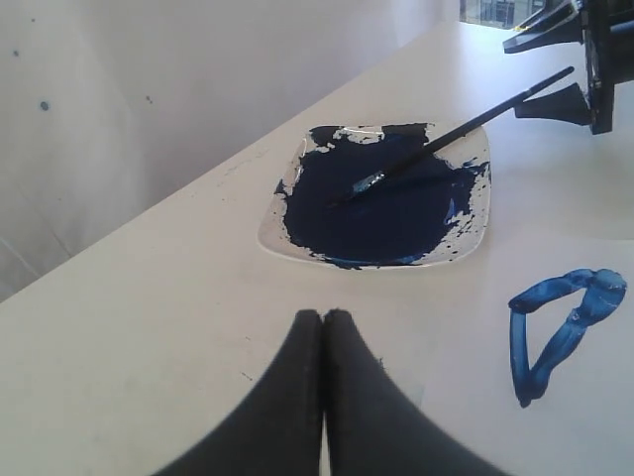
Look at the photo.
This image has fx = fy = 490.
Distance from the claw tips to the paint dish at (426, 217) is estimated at 396mm.
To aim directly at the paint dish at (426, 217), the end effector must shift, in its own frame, down.
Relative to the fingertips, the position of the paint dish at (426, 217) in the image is higher.
